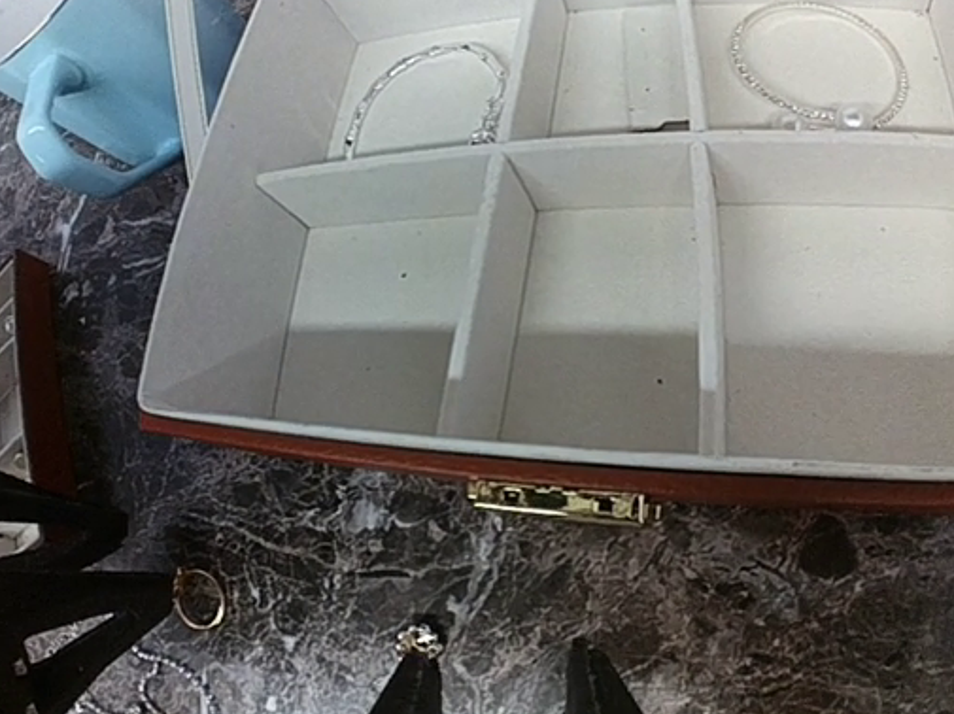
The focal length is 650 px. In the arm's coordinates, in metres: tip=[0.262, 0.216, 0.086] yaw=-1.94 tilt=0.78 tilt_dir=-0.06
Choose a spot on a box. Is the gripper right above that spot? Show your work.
Box: at (667, 293)
Going straight down, the gripper lands at: (586, 620)
Offset right in the picture ≈ 0.027 m
Offset up in the picture ≈ 0.089 m
Picture right, in the arm's axes = (cos(yaw), sin(yaw)) = (cos(-1.94), sin(-1.94)) = (-0.361, -0.933)
Picture up, in the arm's axes = (-sin(yaw), cos(yaw)) = (0.933, -0.361)
Move = offset right * picture right + offset up * picture up = 0.027 * (-0.361, -0.933) + 0.089 * (0.933, -0.361) = (0.073, -0.057) m
Target = tip + move = (0.262, 0.216) + (0.073, -0.057) = (0.335, 0.159) m
Length of the move = sqrt(0.073^2 + (-0.057)^2) = 0.093 m
Lined up (within 0.02 m)? 0.093 >= 0.02, so no
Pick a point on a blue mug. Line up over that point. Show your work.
Blue mug: at (72, 38)
Going straight down, the gripper lands at: (586, 620)
Offset right in the picture ≈ -0.131 m
Offset up in the picture ≈ 0.159 m
Picture right, in the arm's axes = (cos(yaw), sin(yaw)) = (cos(-1.94), sin(-1.94)) = (-0.361, -0.933)
Picture up, in the arm's axes = (-sin(yaw), cos(yaw)) = (0.933, -0.361)
Move = offset right * picture right + offset up * picture up = -0.131 * (-0.361, -0.933) + 0.159 * (0.933, -0.361) = (0.196, 0.065) m
Target = tip + move = (0.262, 0.216) + (0.196, 0.065) = (0.458, 0.281) m
Length of the move = sqrt(0.196^2 + 0.065^2) = 0.206 m
Already lined up (within 0.02 m)? 0.206 >= 0.02, so no
